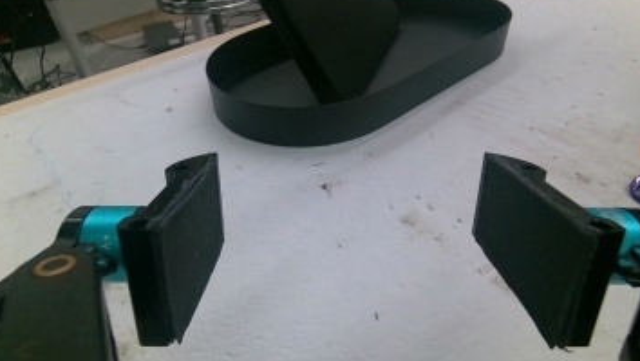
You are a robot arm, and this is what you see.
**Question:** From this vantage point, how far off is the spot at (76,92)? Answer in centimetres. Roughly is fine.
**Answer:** 33

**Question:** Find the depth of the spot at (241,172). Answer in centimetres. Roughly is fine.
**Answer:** 24

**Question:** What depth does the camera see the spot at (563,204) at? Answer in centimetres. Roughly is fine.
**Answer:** 8

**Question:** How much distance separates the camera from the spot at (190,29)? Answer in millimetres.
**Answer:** 2008

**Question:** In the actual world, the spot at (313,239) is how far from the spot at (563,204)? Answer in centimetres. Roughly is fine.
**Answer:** 13

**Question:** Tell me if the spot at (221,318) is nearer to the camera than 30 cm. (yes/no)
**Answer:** Yes.

